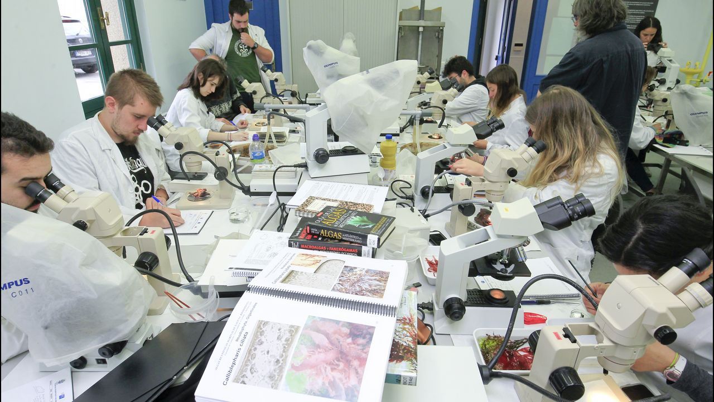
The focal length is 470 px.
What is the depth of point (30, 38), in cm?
205.8
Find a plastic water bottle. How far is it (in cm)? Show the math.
Position in the image: (388, 157)
Edges: (387, 134), (388, 181)
Size in pixels = √((388 − 387)² + (181 − 134)²) = 47 px
Actual size ≈ 18.3 cm
Depth = focal length × actual size / size in pixels = 470 × 18.3 / 47 = 183.0 cm
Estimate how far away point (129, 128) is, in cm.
164.3
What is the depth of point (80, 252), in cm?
84.2
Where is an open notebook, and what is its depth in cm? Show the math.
Position in the image: (308, 331)
Edges: (196, 391), (405, 275)
Size in pixels = √((405 − 196)² + (391 − 275)²) = 239 px
Actual size ≈ 38.8 cm
Depth = focal length × actual size / size in pixels = 470 × 38.8 / 239 = 76.3 cm
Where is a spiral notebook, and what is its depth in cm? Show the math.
Position in the image: (341, 193)
Edges: (296, 191), (386, 195)
Size in pixels = √((386 − 296)² + (195 − 191)²) = 90 px
Actual size ≈ 24.9 cm
Depth = focal length × actual size / size in pixels = 470 × 24.9 / 90 = 130.0 cm
